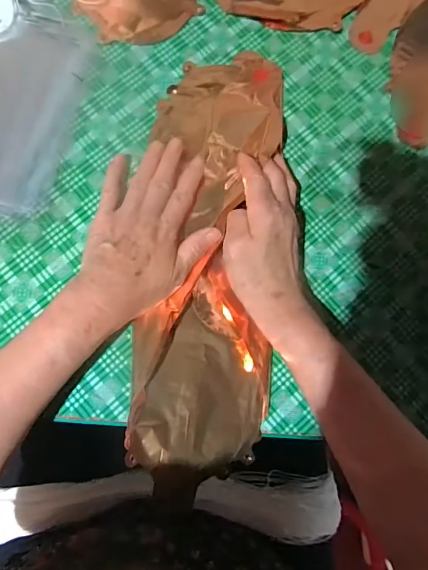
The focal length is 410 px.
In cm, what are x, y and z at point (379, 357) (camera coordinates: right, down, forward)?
(15.8, 7.3, 42.0)

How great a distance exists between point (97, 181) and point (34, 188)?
2.41 inches

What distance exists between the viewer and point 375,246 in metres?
0.437

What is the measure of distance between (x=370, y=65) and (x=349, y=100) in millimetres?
48

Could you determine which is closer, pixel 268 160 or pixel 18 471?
pixel 268 160

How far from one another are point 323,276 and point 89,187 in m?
0.246

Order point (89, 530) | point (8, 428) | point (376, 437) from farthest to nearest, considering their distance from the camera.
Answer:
point (89, 530) → point (376, 437) → point (8, 428)

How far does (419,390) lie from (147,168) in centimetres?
33.8

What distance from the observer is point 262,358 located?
15.23 inches

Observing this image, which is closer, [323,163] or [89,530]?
[89,530]

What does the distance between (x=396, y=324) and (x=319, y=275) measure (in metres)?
0.092

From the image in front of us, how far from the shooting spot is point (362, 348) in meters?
0.422

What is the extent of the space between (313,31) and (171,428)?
435 millimetres

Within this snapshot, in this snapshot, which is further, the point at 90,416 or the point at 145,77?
the point at 145,77

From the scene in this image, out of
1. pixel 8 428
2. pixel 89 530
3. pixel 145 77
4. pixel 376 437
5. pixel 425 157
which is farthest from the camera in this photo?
pixel 425 157

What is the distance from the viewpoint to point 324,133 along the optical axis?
17.53 inches

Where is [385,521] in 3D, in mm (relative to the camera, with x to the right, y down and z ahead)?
(127, 181, 323)

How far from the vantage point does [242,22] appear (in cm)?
44.7

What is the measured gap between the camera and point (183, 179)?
0.389 metres

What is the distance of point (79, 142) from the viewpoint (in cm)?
39.2

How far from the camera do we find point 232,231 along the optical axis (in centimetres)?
35.9

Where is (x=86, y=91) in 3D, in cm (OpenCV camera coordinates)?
(-13.1, -19.4, 39.9)

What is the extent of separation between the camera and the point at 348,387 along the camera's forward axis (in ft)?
1.101
